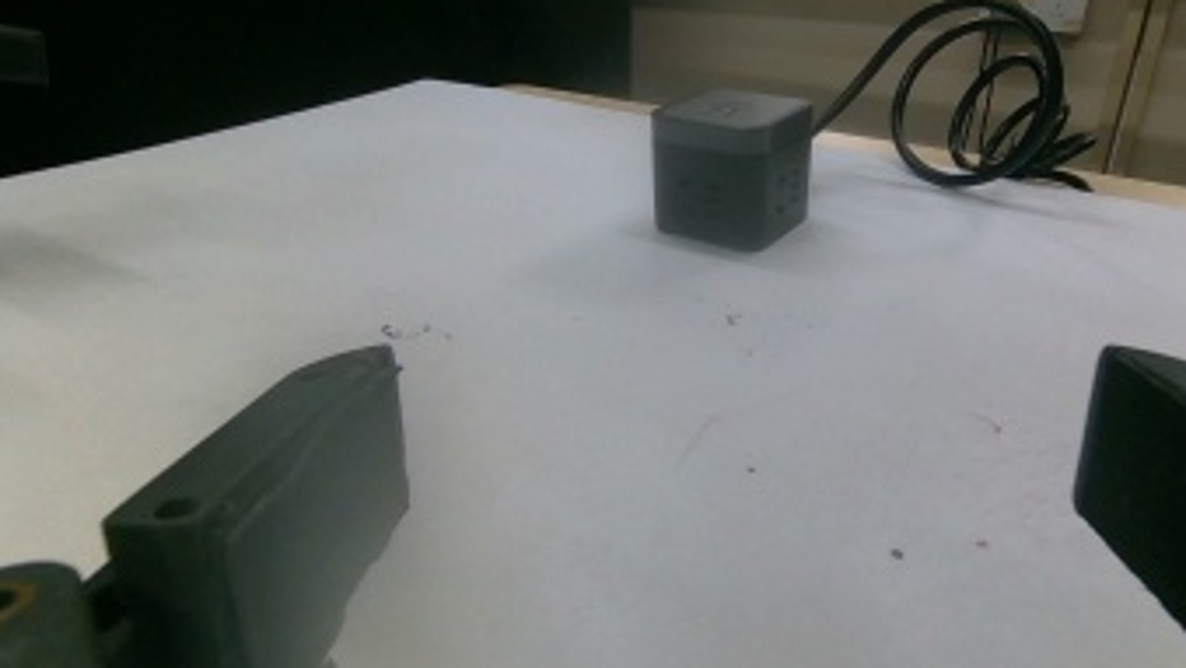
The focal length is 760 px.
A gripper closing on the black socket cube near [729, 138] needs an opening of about 7.0 centimetres.
